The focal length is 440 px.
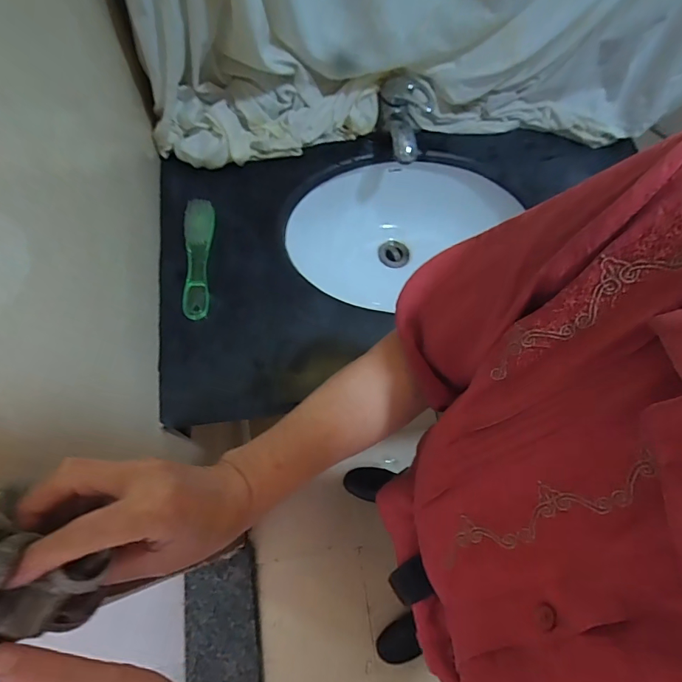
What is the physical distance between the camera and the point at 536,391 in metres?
0.253

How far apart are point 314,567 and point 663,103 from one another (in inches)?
49.29

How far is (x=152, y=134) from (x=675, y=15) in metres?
0.777

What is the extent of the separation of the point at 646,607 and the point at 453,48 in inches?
28.84

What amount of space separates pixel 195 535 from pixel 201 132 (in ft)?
2.018

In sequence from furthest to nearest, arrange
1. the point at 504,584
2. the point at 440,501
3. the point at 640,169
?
the point at 440,501 → the point at 504,584 → the point at 640,169

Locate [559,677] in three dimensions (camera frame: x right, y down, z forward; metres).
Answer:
(0.113, 0.174, 0.228)

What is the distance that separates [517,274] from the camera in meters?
0.296

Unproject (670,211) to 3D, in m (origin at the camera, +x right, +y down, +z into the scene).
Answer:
(0.153, -0.060, 0.205)

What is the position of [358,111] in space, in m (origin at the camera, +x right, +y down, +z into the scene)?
(0.028, -0.371, 0.710)

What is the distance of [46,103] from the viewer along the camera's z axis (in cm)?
59.0

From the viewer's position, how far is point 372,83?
27.36 inches

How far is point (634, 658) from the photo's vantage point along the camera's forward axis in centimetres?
20.5

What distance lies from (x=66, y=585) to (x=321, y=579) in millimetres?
1081

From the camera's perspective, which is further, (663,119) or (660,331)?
(663,119)

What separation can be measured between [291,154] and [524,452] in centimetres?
62.9

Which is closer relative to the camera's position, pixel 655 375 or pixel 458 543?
pixel 655 375

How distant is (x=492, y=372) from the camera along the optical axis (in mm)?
279

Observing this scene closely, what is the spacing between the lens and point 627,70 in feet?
2.321

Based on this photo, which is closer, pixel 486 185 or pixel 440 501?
pixel 440 501

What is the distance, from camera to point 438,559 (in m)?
0.299

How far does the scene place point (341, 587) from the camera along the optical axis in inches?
46.35

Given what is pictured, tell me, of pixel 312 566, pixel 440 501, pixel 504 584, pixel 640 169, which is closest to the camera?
pixel 640 169
